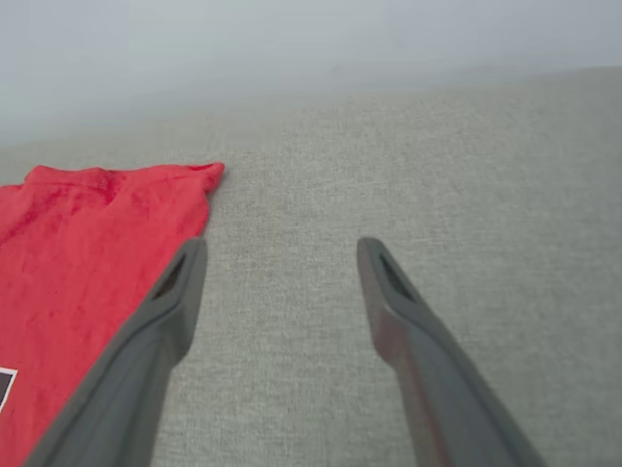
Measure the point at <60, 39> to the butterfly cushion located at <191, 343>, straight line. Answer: Not in frame
From the camera's point of view, how much farther is the point at <201, 171> than the point at <320, 363>? Answer: 0.078m
How far apart are the point at <265, 367> and the point at <300, 426> in real space, point to point? Answer: 0.031m
Do you have the garment in sight? Return a boolean. Answer: True
